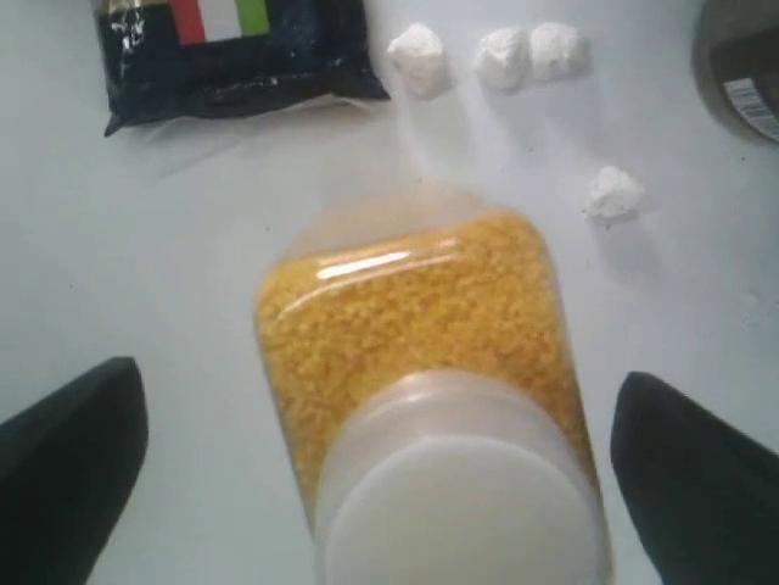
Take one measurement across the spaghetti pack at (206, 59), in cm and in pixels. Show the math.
Real span: about 9.1 cm
Opposite edges: (105, 72), (365, 39)
Apparent span = sqrt((365 - 105)^2 + (72 - 39)^2) = 262 px
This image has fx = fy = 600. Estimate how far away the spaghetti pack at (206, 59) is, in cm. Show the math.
Depth = focal length * real span / apparent span = 600 * 9.1 / 262 = 20.8 cm
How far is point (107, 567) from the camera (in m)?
0.250
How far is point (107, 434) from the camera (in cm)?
10.5
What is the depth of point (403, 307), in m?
0.096
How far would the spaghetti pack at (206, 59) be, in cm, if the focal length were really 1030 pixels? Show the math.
Depth = focal length * real span / apparent span = 1030 * 9.1 / 262 = 35.8 cm
